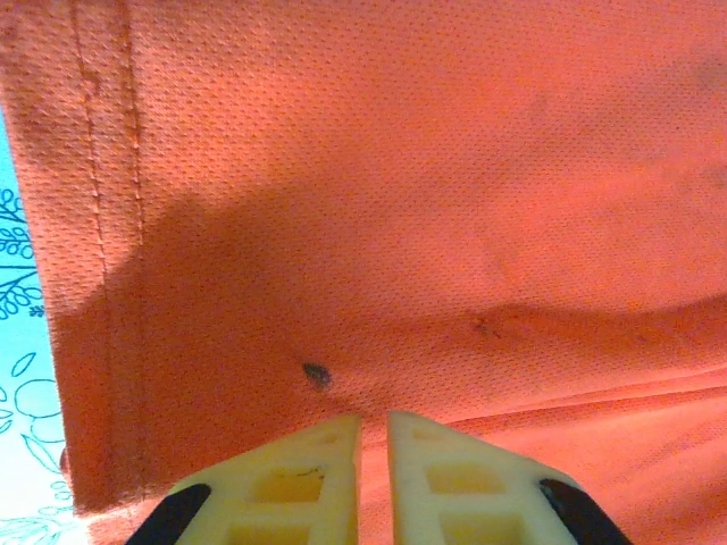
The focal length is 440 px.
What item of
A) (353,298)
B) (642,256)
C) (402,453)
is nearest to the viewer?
(402,453)

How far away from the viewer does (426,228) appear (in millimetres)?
113

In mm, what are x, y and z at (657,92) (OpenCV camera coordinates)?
(83, -52, 125)

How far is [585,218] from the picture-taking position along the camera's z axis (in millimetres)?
129

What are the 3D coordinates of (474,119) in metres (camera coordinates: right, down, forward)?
(0.027, -0.038, 0.110)

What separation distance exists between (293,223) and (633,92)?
0.332ft

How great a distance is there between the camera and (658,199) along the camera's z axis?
5.38 inches

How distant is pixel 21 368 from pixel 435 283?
0.099 meters

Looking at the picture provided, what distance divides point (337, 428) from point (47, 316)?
0.206 feet

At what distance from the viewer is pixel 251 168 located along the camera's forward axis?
0.317ft

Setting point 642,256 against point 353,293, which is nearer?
point 353,293

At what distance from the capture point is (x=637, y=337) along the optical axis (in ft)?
0.464

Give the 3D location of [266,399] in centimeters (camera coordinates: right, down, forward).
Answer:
(-2.5, 3.1, 10.9)

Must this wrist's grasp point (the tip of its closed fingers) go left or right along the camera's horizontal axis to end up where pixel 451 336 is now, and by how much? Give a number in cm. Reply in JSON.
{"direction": "right", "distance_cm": 2.1}

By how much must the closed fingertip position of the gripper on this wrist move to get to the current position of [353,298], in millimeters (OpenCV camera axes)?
(-5, -28, 20)

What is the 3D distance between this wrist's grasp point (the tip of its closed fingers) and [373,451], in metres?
0.028

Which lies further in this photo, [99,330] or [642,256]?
[642,256]

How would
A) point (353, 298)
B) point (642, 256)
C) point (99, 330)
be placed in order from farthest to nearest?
point (642, 256)
point (353, 298)
point (99, 330)

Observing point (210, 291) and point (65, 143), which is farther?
point (210, 291)

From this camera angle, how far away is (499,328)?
12.6cm

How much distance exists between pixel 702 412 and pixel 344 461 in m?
0.167

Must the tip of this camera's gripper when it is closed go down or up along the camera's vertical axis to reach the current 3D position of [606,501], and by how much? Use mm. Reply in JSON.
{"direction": "down", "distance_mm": 56}

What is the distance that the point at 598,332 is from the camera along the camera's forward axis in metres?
0.137

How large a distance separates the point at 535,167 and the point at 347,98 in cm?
5.4

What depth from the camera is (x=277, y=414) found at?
109mm

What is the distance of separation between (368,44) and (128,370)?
8.9 centimetres

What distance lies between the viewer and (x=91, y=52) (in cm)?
7.9
